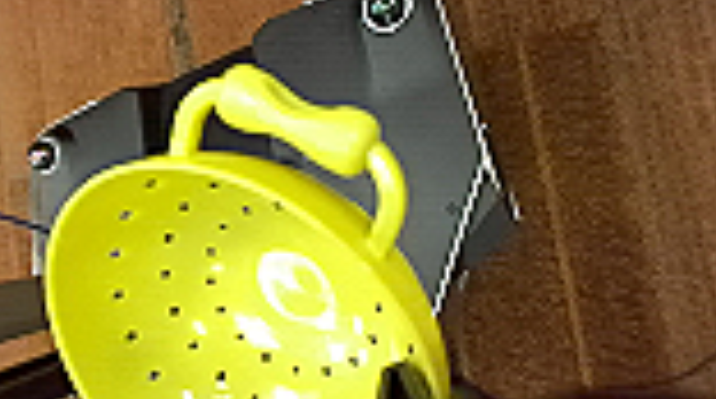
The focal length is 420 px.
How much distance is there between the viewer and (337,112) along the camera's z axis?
0.13 m

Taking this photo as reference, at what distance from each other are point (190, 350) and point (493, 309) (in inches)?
24.04

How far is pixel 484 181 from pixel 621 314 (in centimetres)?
41.8

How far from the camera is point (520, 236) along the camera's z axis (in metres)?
0.68

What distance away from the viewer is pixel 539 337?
667 mm

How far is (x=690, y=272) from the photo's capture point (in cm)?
61.3

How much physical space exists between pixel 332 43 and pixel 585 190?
1.483 feet

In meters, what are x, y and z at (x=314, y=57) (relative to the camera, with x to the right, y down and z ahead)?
(-0.050, -0.165, 0.478)

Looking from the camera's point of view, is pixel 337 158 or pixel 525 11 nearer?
pixel 337 158

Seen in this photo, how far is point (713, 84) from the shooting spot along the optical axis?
60.6 cm

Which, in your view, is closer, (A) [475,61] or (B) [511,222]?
(B) [511,222]

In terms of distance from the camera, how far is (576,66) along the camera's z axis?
65.3 centimetres

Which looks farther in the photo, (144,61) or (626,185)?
(144,61)

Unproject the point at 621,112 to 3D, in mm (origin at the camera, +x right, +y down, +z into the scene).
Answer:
(403, -133, 637)

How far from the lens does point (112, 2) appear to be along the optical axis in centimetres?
94.3

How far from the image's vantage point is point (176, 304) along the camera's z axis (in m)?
0.16

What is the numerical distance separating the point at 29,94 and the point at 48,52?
0.11 meters
